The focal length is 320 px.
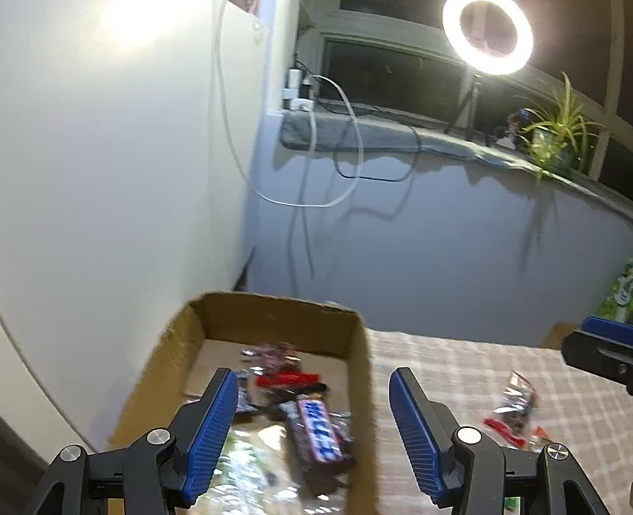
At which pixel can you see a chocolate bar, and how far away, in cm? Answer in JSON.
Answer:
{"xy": [320, 437], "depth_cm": 19.9}

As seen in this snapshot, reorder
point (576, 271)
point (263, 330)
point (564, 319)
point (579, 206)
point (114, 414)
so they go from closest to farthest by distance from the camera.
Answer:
1. point (114, 414)
2. point (263, 330)
3. point (579, 206)
4. point (576, 271)
5. point (564, 319)

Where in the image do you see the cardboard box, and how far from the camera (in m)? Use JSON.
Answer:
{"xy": [363, 443], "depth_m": 0.199}

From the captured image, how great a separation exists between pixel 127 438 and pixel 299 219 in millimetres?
631

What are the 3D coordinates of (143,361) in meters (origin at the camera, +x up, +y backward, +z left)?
(-0.106, -0.288, 0.184)

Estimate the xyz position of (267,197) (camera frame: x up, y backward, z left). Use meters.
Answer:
(0.141, -0.726, 0.113)

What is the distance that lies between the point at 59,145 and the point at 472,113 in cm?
85.7

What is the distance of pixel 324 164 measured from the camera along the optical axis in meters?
0.677

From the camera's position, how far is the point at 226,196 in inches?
20.13

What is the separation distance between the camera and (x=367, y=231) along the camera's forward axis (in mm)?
747

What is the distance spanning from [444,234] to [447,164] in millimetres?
173

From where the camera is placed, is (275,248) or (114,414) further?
(275,248)

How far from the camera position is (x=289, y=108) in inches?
30.07

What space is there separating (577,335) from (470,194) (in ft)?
2.058

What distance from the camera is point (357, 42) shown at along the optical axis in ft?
3.779

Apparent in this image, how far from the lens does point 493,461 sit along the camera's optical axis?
5.6 cm

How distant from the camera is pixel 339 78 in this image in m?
1.268

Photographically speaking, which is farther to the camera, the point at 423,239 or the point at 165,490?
the point at 423,239

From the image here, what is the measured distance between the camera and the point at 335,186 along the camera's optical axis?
70.2 centimetres
